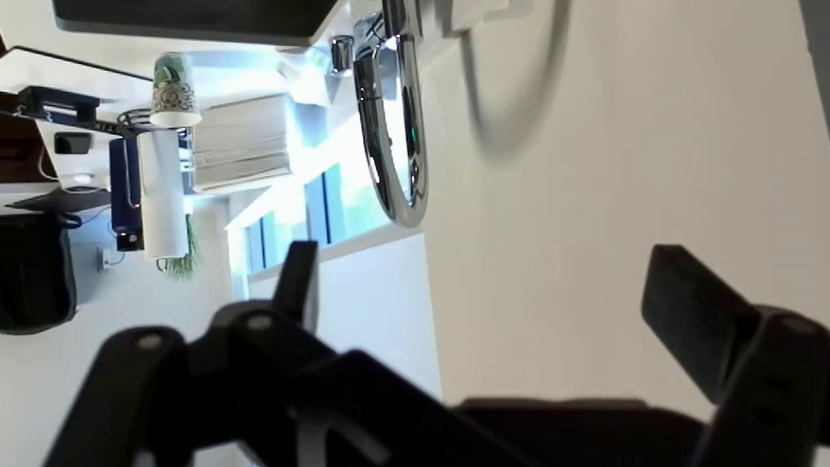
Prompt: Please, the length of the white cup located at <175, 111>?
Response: 5.0 in

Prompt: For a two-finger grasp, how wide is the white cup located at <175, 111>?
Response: 2.6 in

